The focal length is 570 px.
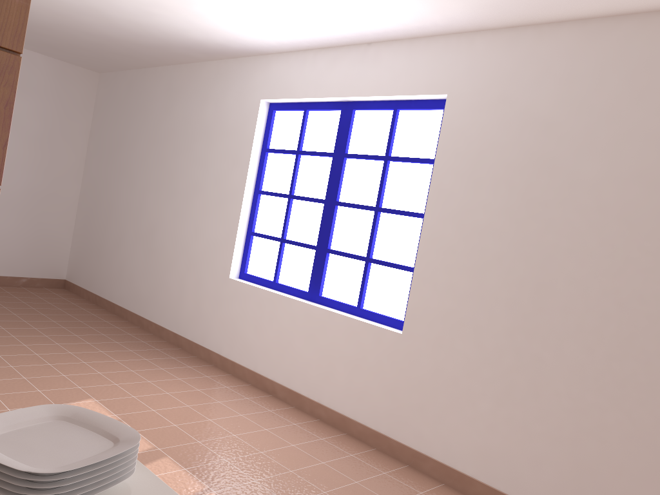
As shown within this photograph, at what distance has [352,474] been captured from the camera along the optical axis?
9.87 ft

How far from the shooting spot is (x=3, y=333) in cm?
438

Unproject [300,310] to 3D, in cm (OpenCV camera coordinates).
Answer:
(-21, 44, 399)

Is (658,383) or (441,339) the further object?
(441,339)

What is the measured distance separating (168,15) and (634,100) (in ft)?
9.88

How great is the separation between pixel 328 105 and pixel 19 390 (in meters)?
2.70

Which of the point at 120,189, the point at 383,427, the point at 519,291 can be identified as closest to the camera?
the point at 519,291

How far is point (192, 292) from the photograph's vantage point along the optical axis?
4.88 meters

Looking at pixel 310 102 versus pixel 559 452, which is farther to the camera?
pixel 310 102

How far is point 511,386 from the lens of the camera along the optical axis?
9.54ft

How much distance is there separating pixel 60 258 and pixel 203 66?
299 cm

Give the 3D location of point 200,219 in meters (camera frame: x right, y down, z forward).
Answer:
(-1.11, -0.24, 4.90)

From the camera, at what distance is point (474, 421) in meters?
3.03

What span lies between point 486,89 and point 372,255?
124 cm

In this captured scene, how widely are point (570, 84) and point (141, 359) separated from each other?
3470mm

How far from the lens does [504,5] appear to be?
2.84 metres

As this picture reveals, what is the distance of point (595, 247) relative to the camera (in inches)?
106

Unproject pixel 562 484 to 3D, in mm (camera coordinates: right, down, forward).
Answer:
(1099, 1117, 2695)

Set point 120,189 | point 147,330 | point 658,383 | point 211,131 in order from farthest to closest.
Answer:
point 120,189, point 147,330, point 211,131, point 658,383

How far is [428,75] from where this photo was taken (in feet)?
11.3

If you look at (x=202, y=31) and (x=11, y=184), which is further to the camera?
(x=11, y=184)

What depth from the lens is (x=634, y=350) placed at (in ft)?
8.35

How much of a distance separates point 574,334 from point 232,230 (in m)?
2.74
